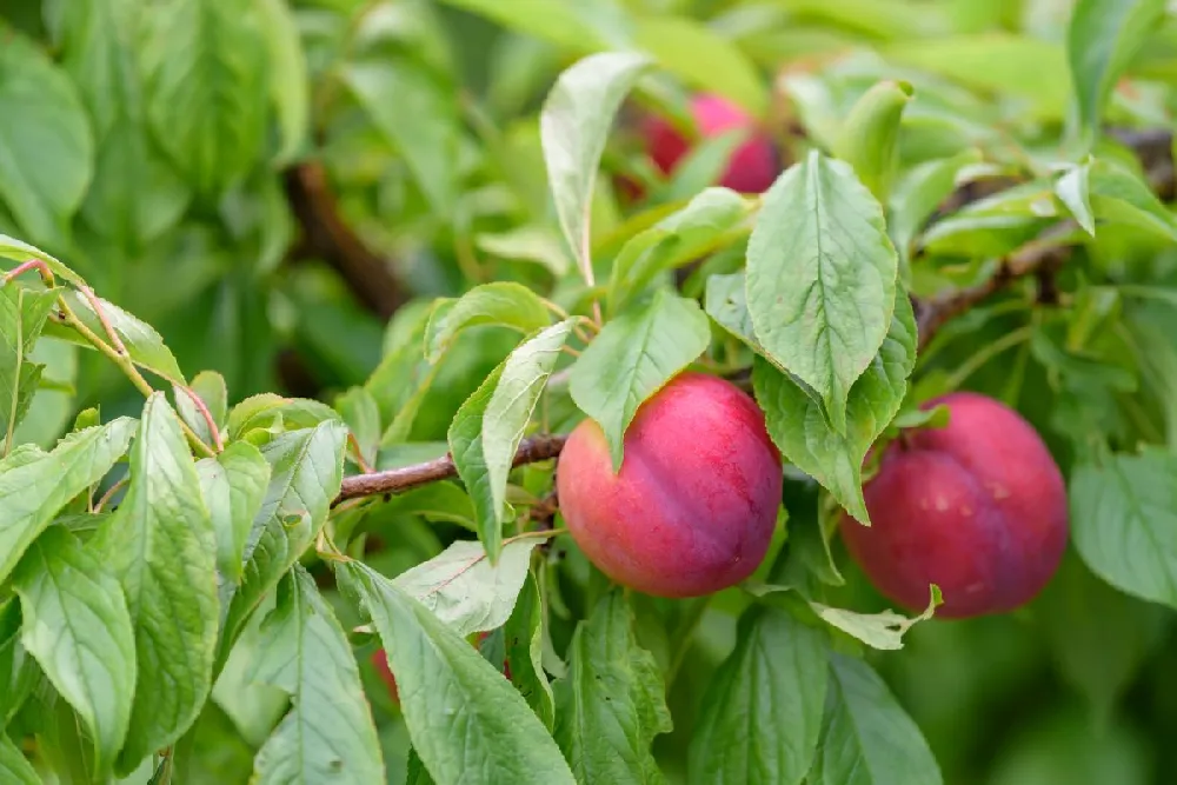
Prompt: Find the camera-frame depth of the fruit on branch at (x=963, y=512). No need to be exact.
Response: 0.46 m

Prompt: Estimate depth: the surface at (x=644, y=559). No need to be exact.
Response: 0.42 m

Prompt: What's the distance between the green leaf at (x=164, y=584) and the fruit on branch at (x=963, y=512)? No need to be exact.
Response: 0.20 m

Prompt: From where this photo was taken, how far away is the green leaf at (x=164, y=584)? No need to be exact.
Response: 0.37 m

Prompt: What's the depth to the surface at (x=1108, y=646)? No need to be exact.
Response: 0.58 m

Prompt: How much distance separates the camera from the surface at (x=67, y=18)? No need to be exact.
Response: 0.60 m

